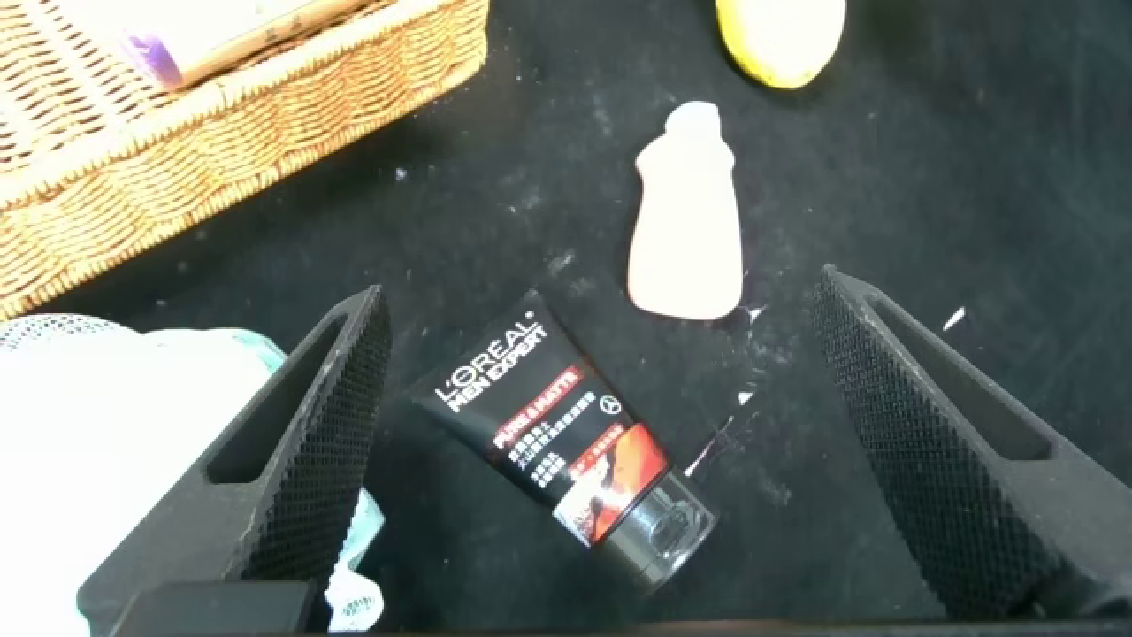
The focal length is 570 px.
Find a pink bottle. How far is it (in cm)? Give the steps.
Pixel: (690, 213)
Endpoints: (639, 210), (738, 210)
Size in the image = 738 − 639 = 99 px
True size ≈ 5.0 cm
Distance from the camera = focal length × true size ÷ size in the image = 570 × 5.0 ÷ 99 = 28.8 cm
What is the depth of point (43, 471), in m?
0.14
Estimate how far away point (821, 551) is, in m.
0.27
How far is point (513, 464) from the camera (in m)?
0.23
